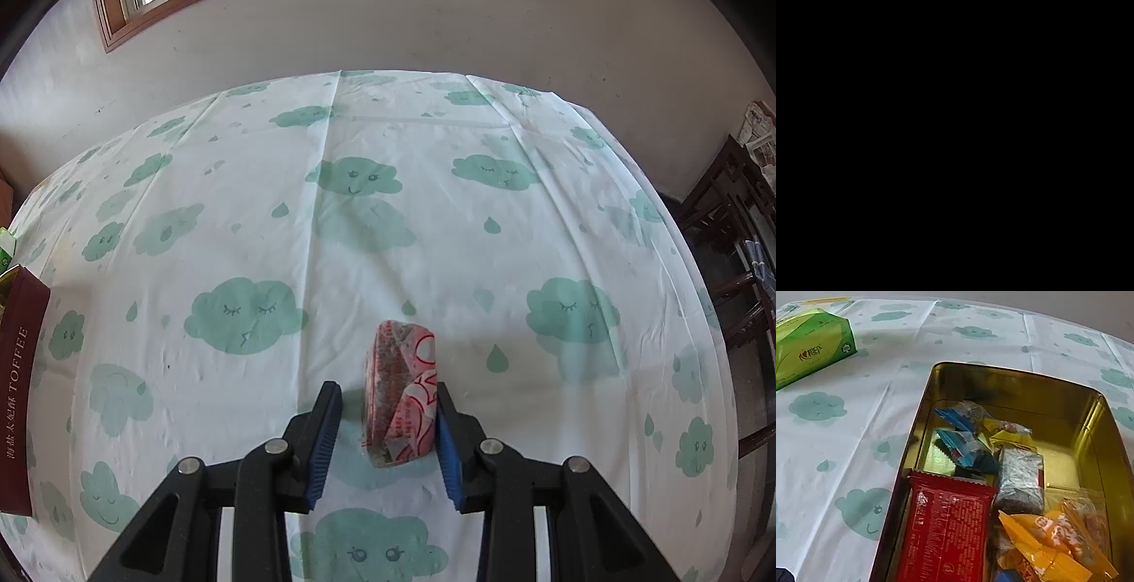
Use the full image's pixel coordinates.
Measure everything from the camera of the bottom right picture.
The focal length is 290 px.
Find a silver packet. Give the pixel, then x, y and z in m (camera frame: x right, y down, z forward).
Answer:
[1020,480], at (0.049, 0.030, 0.211)

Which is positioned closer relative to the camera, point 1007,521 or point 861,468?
point 1007,521

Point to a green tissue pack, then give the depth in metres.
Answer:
(802, 347), 0.328 metres

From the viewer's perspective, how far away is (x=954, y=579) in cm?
15.6

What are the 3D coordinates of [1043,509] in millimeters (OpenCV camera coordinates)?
(64, 48, 196)

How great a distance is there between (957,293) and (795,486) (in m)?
1.150

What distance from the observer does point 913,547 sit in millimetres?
164

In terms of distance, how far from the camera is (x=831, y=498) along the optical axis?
0.732ft

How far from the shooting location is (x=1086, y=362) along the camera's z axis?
423 mm

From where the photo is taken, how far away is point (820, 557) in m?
0.186

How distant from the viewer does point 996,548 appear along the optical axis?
0.595 feet

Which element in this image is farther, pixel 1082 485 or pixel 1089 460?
pixel 1089 460

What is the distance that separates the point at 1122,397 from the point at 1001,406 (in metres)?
0.201

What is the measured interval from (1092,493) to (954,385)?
0.547 ft

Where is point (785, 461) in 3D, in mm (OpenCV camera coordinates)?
(-162, 19, 248)

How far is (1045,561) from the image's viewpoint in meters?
0.153

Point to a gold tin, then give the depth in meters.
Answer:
(1127,475), 0.206 meters

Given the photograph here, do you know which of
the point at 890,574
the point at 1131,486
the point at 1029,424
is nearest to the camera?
the point at 890,574

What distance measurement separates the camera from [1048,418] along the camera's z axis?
12.34 inches

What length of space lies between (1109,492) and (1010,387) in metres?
0.139

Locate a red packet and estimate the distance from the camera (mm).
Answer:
[945,551], 167 mm
